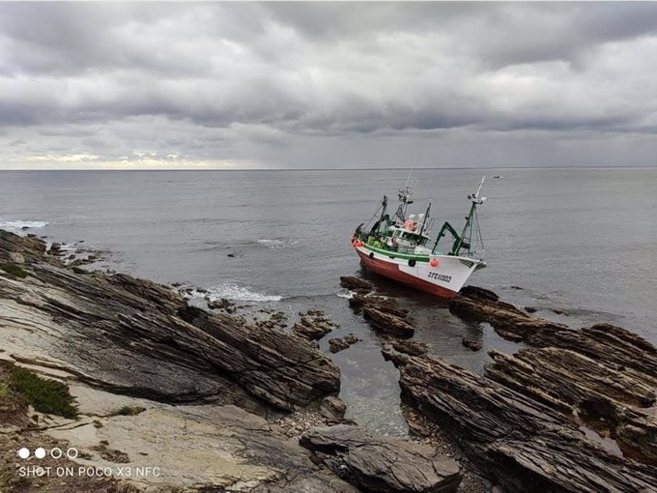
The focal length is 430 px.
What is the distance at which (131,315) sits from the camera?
91.7ft

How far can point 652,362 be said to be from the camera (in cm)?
3158

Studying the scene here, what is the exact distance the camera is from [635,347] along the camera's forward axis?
3393cm

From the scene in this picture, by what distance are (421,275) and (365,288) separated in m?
7.17

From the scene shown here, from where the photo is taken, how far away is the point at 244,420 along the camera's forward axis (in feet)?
71.5

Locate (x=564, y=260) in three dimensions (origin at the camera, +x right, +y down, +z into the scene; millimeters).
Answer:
(38156, 2306, 69803)

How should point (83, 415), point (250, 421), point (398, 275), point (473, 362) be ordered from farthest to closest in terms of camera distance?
point (398, 275) > point (473, 362) > point (250, 421) > point (83, 415)

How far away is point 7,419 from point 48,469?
318 cm

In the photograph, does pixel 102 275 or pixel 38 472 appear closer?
pixel 38 472

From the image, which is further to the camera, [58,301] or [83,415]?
[58,301]

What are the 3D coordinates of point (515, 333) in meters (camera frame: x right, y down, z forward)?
(17.25, 8.00, 39.87)

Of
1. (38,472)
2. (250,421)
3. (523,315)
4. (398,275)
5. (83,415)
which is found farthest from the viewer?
(398,275)

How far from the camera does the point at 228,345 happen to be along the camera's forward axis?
28060mm

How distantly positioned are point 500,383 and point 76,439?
2468 cm

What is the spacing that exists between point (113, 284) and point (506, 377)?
32.4 meters

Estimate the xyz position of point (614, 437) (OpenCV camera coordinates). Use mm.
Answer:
(16331, 10890, 24630)

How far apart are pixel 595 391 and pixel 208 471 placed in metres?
24.6

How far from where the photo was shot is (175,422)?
61.0 ft

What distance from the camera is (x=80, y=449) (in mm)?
14333

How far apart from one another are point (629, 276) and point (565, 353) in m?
37.5

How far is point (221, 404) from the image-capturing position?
23.7 meters

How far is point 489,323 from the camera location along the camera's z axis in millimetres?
43211
